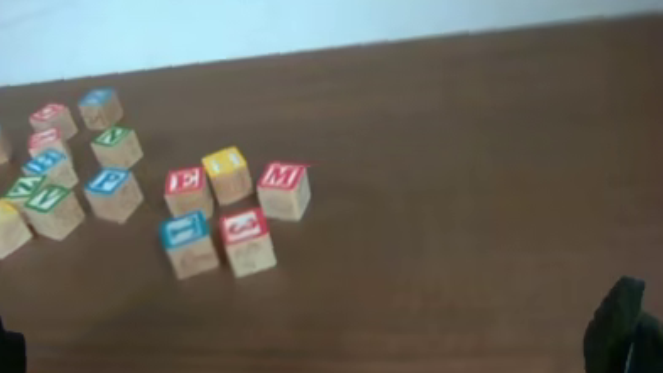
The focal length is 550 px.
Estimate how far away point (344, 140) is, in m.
0.486
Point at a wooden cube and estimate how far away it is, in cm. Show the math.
Position in the image: (184, 232)
Edges: (180, 218), (198, 272)
Size in pixels = sqrt((198 - 180)^2 + (272 - 218)^2) = 57 px
Real size: about 4.0 cm
Distance = focal length * real size / size in pixels = 550 * 4.0 / 57 = 38.6 cm
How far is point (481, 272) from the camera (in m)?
0.344
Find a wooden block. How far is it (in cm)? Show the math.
Position in the image: (243, 228)
Edges: (240, 213), (256, 272)
Size in pixels = sqrt((256 - 240)^2 + (272 - 213)^2) = 61 px
Real size: about 4.1 cm
Distance = focal length * real size / size in pixels = 550 * 4.1 / 61 = 37.0 cm
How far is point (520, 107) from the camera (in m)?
0.484
